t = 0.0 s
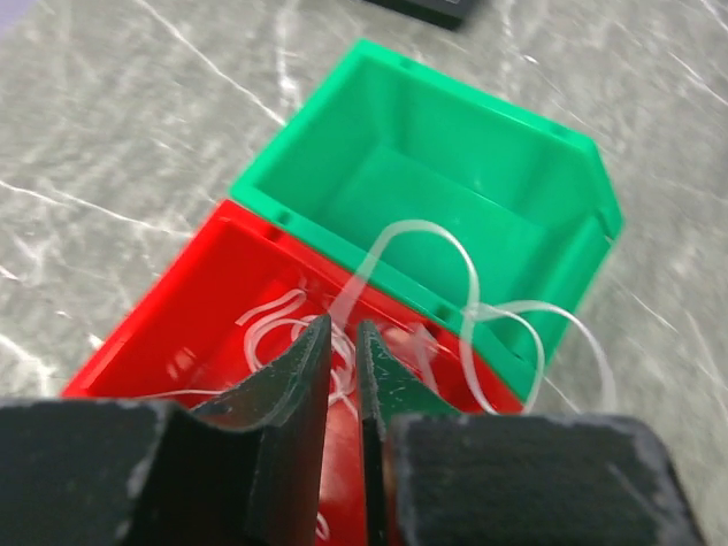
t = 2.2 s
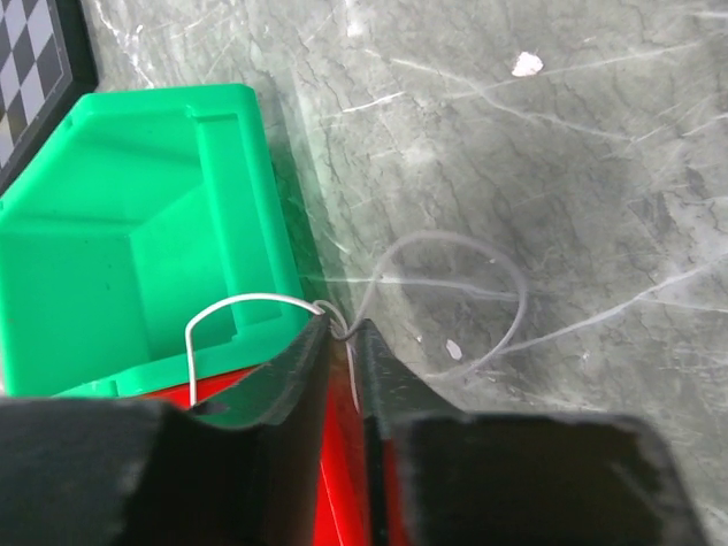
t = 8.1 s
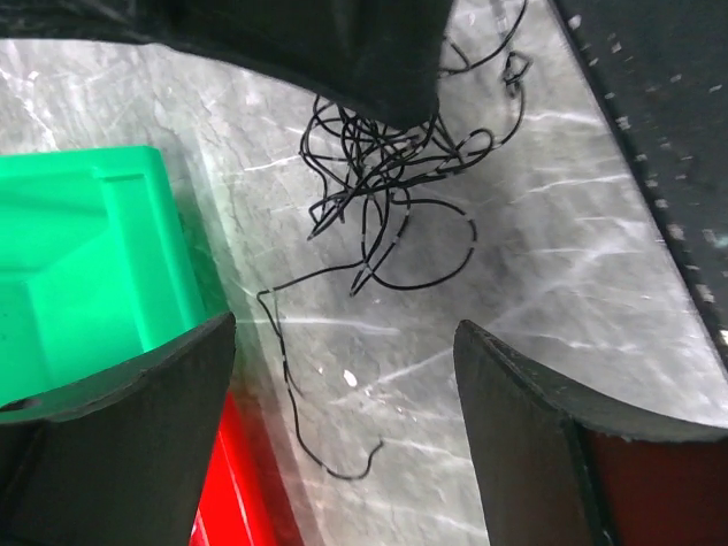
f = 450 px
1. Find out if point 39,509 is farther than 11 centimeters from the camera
Nope
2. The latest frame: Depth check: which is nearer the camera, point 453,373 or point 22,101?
Point 453,373
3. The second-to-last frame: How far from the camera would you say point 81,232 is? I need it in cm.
27.9 centimeters
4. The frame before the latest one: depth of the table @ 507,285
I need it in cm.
16.4 centimeters
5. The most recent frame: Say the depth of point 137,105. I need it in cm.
25.5 centimeters
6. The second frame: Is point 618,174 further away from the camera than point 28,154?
Nope
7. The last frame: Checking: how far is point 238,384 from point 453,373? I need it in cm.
11.3 centimeters
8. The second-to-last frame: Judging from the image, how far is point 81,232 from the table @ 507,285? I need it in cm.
25.9 centimeters
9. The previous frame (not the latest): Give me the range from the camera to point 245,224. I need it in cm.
18.5 centimeters
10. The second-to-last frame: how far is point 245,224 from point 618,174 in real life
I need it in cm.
13.7 centimeters
